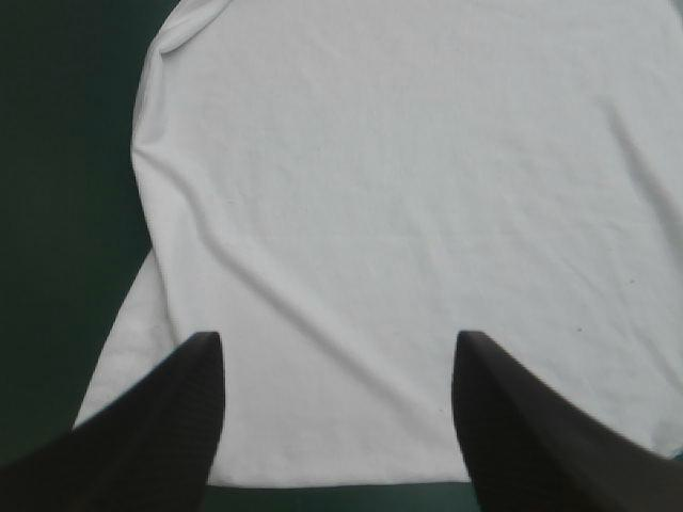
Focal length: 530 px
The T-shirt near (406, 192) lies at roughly 37.9 cm from the camera.
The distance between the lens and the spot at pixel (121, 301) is 35.2 cm.
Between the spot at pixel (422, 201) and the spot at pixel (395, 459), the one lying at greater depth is the spot at pixel (422, 201).
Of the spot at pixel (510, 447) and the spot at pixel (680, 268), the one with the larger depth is the spot at pixel (680, 268).
